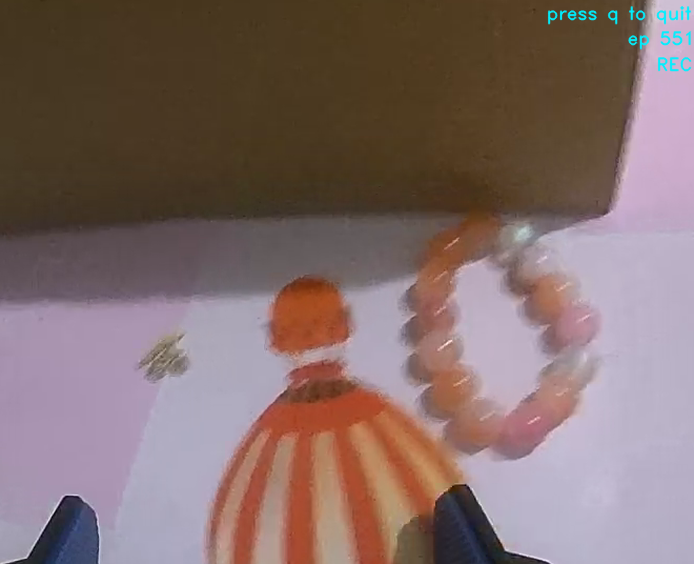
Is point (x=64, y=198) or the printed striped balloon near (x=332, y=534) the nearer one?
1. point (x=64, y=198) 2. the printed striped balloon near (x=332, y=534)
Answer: 2
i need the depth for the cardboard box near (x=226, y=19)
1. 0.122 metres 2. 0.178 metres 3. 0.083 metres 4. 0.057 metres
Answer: 1
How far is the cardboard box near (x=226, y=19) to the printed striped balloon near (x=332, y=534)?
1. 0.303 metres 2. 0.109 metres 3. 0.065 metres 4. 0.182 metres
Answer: 2
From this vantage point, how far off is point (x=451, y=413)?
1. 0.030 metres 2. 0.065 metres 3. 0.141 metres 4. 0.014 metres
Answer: 3
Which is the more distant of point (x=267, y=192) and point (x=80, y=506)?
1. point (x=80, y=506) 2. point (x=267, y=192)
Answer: 2
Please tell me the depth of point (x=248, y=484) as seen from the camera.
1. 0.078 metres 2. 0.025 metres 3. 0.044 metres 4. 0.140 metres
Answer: 4
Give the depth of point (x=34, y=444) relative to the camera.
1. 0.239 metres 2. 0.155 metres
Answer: 2
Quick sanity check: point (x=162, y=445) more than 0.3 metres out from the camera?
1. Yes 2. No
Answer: 2
